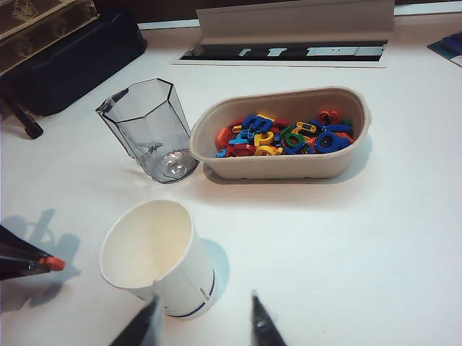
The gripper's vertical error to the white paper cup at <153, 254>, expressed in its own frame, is 0.124 meters down.
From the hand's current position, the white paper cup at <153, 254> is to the left.
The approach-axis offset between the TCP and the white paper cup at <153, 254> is 0.139 meters.
